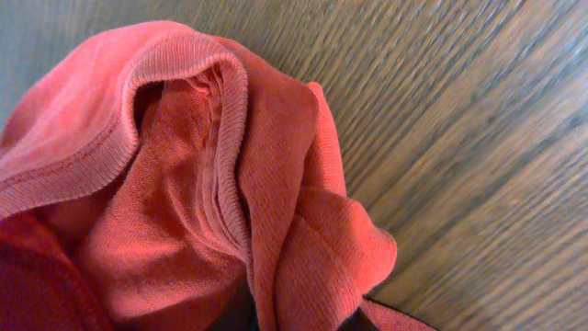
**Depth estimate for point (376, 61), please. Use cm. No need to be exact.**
~9cm

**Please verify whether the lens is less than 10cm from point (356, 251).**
yes

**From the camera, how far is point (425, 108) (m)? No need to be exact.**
~0.08m

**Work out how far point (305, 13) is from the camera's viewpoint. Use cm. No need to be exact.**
~9cm

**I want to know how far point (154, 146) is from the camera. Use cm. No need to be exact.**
~9cm

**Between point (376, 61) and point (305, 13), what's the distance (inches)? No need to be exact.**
~1in

